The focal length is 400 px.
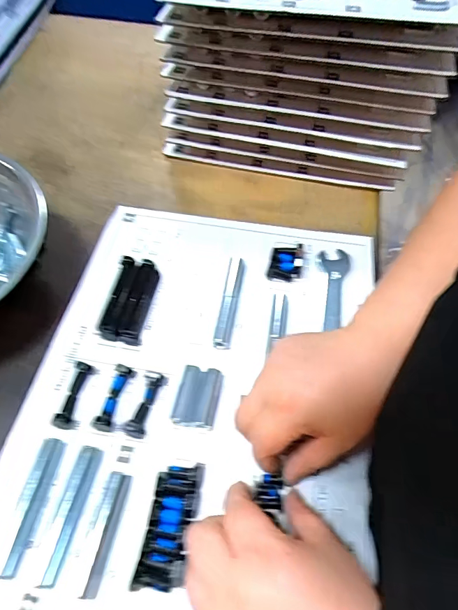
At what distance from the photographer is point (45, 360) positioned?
35.6 cm

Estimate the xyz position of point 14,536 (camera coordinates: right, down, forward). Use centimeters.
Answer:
(-14.6, 15.8, 27.5)

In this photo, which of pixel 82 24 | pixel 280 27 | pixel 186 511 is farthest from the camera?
pixel 82 24

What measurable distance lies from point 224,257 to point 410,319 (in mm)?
205

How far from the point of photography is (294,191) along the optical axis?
1.565ft

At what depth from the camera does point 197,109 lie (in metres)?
0.458

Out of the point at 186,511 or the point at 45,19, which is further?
the point at 45,19

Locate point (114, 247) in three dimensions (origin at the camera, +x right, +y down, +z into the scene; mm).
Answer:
(-120, -60, 424)

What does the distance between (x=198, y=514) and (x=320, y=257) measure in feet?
0.870

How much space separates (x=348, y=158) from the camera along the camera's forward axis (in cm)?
45.6

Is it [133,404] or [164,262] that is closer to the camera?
[133,404]

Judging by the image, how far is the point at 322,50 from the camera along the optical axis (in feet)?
1.227

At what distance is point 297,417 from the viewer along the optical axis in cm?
24.7

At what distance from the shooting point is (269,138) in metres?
0.464

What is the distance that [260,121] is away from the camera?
450 mm

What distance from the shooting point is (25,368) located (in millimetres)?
352

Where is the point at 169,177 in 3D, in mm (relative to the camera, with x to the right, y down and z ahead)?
(-73, -155, 492)

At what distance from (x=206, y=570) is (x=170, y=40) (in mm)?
445

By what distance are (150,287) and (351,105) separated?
27.5 centimetres

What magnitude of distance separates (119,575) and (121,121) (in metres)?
0.521

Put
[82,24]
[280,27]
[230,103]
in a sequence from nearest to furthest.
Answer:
1. [280,27]
2. [230,103]
3. [82,24]

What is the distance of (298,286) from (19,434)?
274mm

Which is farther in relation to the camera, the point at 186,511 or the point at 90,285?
the point at 90,285
